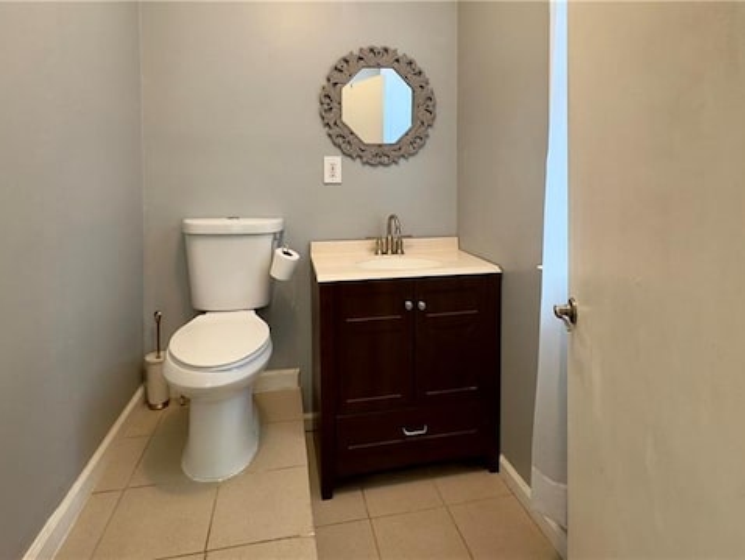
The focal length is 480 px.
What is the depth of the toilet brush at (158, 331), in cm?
220.9
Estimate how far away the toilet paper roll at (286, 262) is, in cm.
196.2
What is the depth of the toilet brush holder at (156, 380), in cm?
214.1
